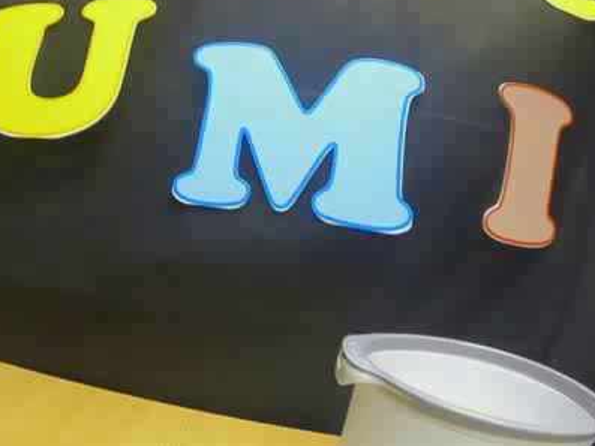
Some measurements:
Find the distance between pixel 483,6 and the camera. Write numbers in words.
Seventy-one centimetres.
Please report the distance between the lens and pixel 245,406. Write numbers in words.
Seventy-one centimetres.
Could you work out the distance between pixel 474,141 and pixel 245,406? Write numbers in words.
Sixty centimetres.
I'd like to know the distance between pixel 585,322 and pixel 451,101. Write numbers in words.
Forty-seven centimetres.
